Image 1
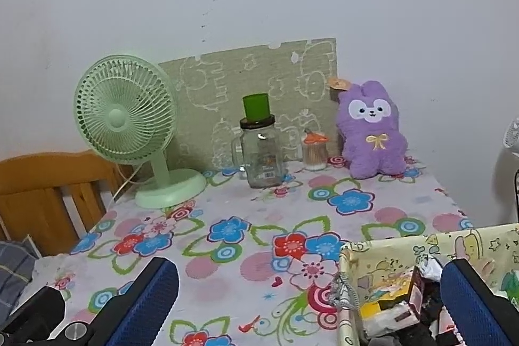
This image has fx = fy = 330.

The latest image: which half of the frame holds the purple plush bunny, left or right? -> right
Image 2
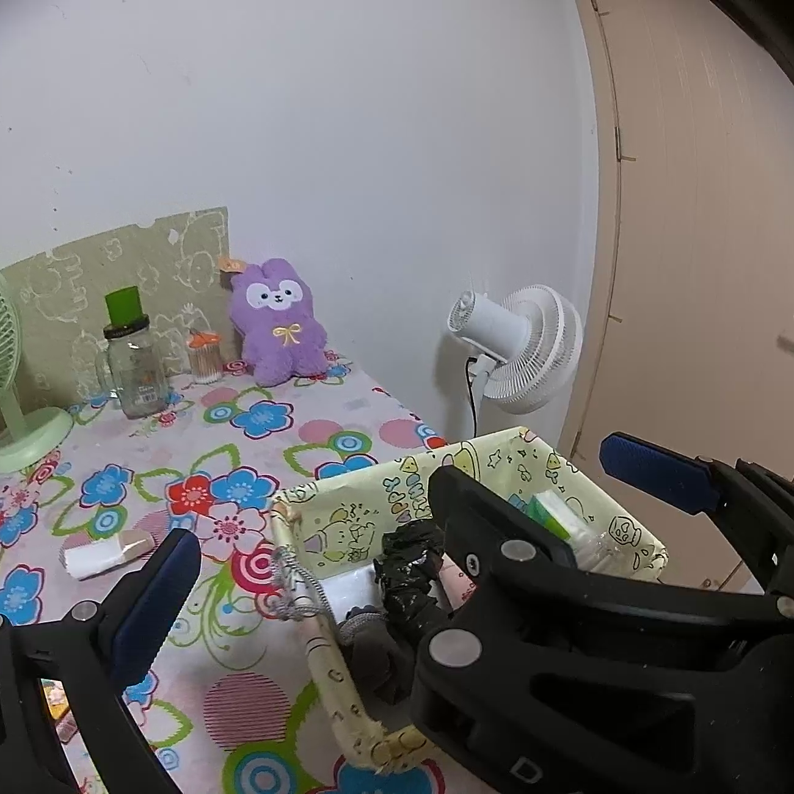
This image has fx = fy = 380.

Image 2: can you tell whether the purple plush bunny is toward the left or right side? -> left
